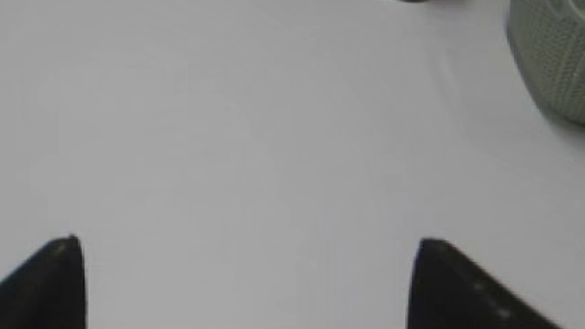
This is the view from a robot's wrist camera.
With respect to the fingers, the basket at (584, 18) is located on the right.
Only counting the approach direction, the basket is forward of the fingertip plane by 30.2 centimetres.
